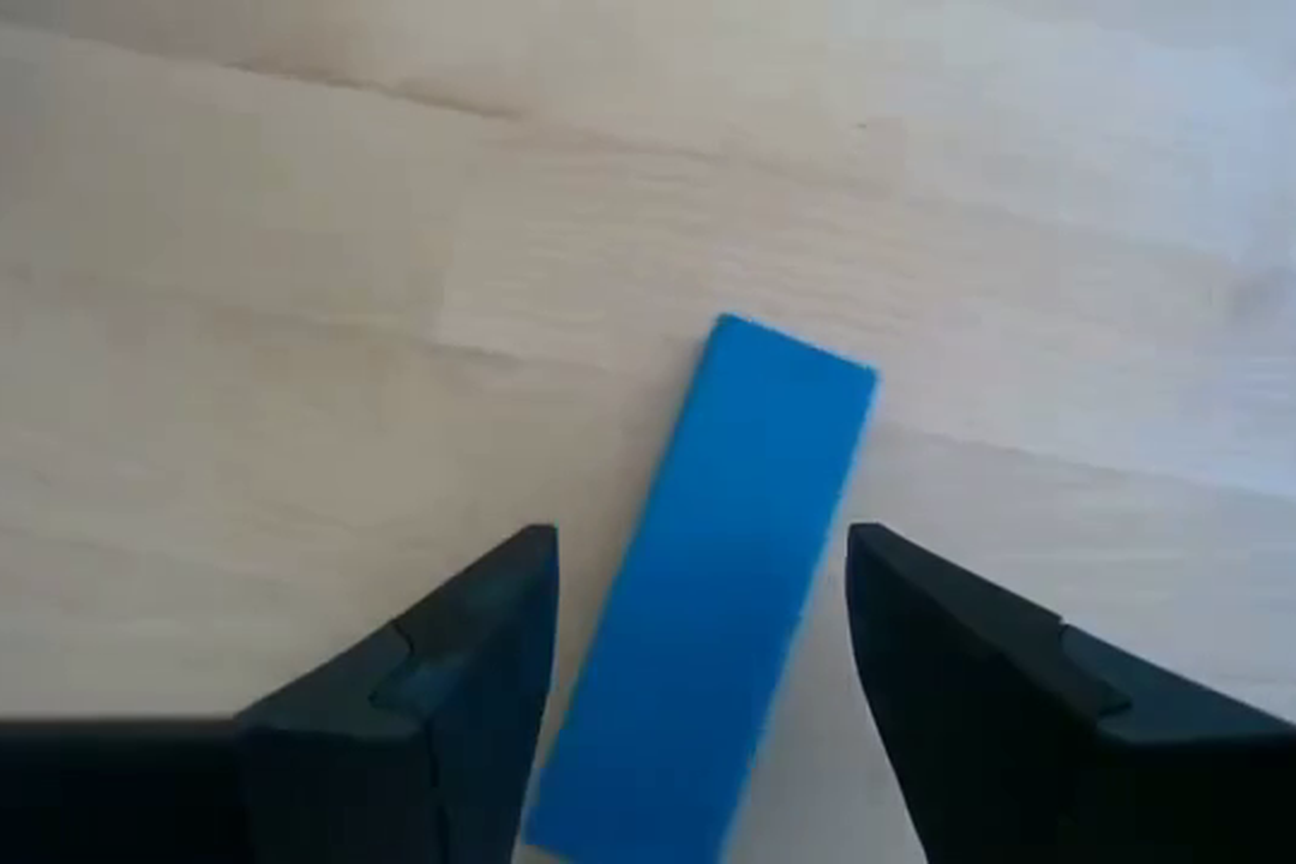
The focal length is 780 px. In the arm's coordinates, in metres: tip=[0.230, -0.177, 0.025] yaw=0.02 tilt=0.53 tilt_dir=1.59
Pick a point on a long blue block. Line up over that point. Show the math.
Long blue block: pixel (745, 529)
Where the gripper would land: (700, 567)
Error right in the picture: about 0.008 m
Error up in the picture: about 0.007 m
Picture right, in the arm's axes = (cos(yaw), sin(yaw)) = (cos(0.02), sin(0.02)) = (1.000, 0.020)
Picture up, in the arm's axes = (-sin(yaw), cos(yaw)) = (-0.020, 1.000)
Move = error right * picture right + error up * picture up = 0.008 * (1.000, 0.020) + 0.007 * (-0.020, 1.000) = (0.008, 0.007) m
New position = tip + move = (0.230, -0.177) + (0.008, 0.007) = (0.238, -0.170) m
Length of the move = sqrt(0.008^2 + 0.007^2) = 0.011 m
Lined up before moving (within 0.02 m)? 0.011 < 0.02, so yes
